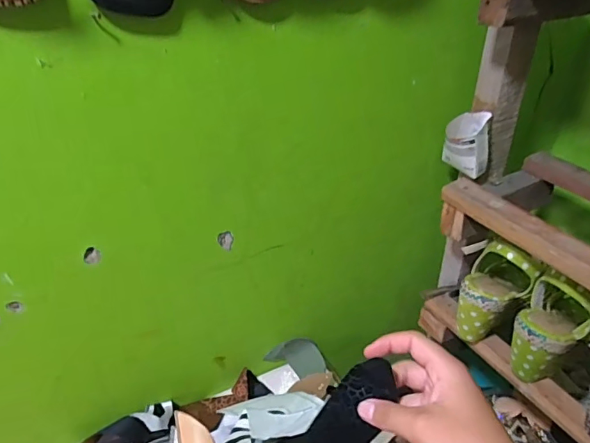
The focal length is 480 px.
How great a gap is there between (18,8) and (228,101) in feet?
0.65

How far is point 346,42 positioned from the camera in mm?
546

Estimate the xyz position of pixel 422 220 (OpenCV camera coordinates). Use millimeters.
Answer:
(202, -2, 765)

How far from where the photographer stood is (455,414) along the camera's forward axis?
31.3 cm

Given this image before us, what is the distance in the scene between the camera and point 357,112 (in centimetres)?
60.5

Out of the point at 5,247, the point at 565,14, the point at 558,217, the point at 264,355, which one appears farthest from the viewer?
the point at 558,217

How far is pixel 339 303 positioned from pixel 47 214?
1.472 ft

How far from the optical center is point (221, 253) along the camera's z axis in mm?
596

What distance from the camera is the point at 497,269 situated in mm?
758

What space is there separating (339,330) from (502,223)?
330 millimetres

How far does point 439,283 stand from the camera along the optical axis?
81.7cm

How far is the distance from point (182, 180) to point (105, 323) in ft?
0.65

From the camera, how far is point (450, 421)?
1.023 feet

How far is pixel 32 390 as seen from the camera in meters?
0.56

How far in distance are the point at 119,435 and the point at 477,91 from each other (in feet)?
2.12

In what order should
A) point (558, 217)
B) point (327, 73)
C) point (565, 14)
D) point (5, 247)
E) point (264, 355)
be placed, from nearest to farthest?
point (5, 247)
point (327, 73)
point (565, 14)
point (264, 355)
point (558, 217)

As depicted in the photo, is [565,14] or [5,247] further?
[565,14]

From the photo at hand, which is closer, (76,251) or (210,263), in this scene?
(76,251)

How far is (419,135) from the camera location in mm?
674

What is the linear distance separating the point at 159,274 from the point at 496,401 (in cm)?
60.1

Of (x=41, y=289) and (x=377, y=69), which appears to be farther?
(x=377, y=69)

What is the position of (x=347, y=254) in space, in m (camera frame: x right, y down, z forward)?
(0.077, 0.049, 0.713)

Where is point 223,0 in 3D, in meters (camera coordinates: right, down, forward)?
(-0.066, -0.206, 0.449)
